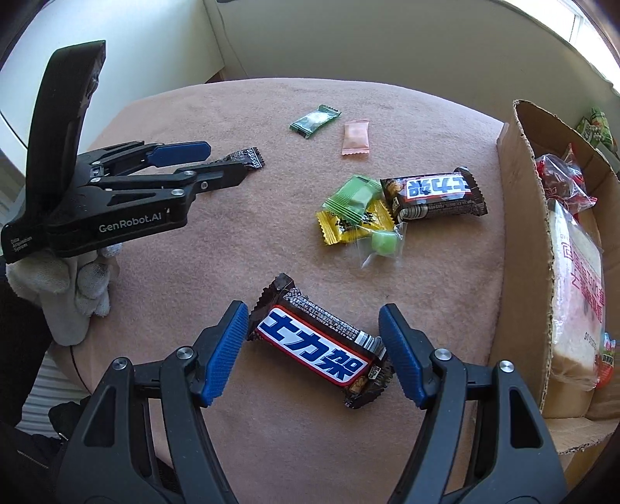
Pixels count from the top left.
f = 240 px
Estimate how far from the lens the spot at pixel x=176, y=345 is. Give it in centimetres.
It's roughly 13.0 centimetres from the lens.
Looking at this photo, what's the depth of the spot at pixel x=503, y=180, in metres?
Maybe 0.151 metres.
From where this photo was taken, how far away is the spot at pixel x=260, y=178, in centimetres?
Its depth is about 18.2 centimetres.
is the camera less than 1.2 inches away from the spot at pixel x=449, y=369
no
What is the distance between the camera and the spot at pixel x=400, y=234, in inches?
Looks like 5.2 inches.
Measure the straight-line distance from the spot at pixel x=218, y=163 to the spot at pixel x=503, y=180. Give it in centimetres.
My estimate is 22.8 centimetres.
